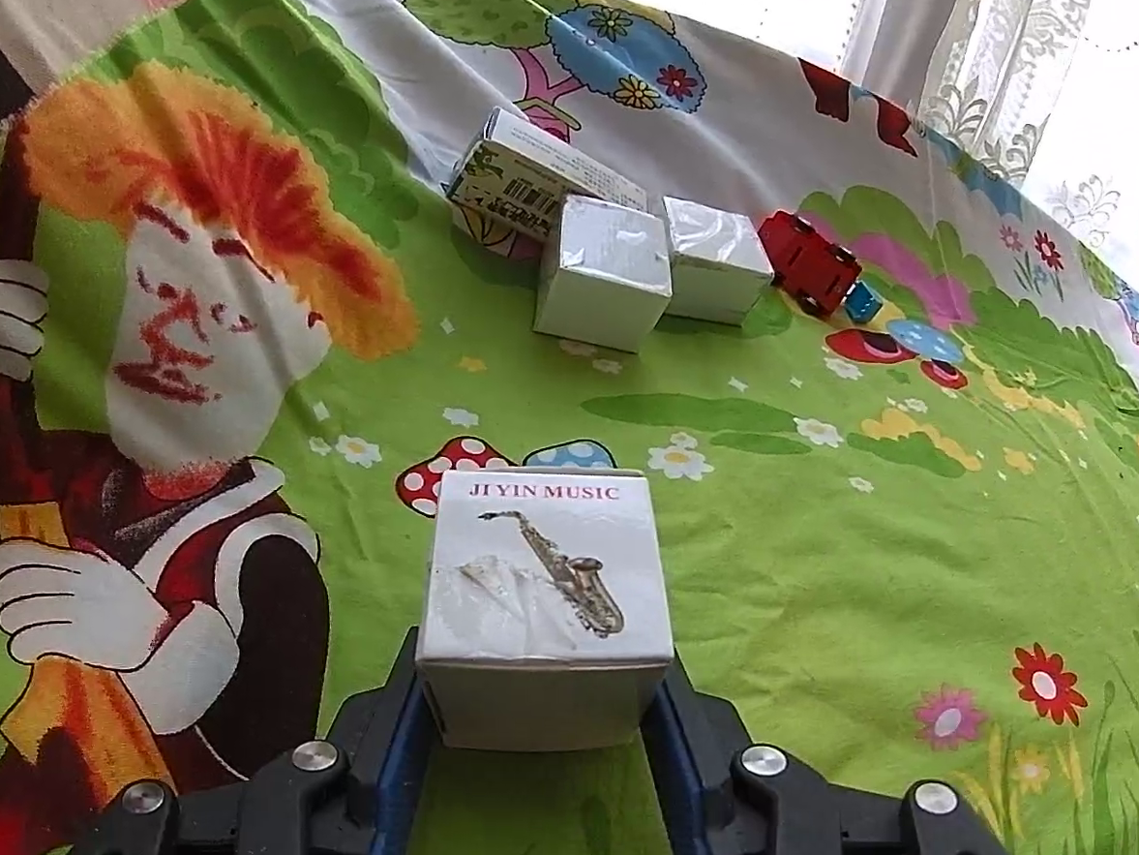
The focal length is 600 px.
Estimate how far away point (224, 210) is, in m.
0.121
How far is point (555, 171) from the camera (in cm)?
19.5
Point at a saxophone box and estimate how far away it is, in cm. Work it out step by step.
Pixel: (543, 638)
Edges: (424, 605), (667, 614)
Size in pixels = √((667 − 424)² + (614 − 605)²) = 243 px
Real size ≈ 3.9 cm
Depth = focal length × real size / size in pixels = 600 × 3.9 / 243 = 9.6 cm
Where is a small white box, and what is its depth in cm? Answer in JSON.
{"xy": [607, 289], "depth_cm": 18.9}
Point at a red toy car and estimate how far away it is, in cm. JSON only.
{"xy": [817, 271], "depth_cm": 25.4}
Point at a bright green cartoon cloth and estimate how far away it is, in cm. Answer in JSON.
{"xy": [994, 537], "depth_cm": 17.7}
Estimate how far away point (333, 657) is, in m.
0.126
